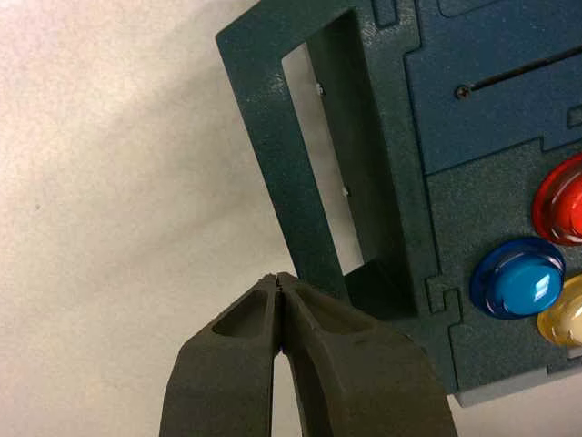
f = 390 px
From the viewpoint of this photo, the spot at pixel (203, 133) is 186 mm away.
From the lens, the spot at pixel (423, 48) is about 109 mm away.
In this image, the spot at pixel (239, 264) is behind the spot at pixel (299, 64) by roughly 42 mm.
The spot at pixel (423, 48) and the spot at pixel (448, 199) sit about 46 mm from each other.
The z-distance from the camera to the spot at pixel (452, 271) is 137 mm.
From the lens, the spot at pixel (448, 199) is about 127 mm away.
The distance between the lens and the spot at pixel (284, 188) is 117 mm.
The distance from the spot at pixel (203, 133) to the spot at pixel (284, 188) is 87 mm.
